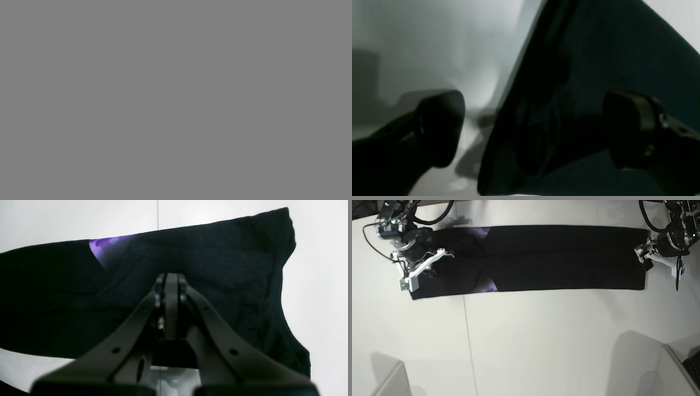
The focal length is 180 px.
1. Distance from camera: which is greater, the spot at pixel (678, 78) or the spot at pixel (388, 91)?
The spot at pixel (678, 78).
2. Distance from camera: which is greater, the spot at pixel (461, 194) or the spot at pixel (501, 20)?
The spot at pixel (461, 194).
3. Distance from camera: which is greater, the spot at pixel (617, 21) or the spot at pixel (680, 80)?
The spot at pixel (680, 80).
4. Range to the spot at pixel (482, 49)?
11.7 centimeters.
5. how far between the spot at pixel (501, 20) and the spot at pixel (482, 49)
2.2 centimeters.
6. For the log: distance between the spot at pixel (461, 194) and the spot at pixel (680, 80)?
19.0 centimeters.
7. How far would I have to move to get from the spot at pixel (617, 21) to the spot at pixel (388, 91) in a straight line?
14.3 centimeters.
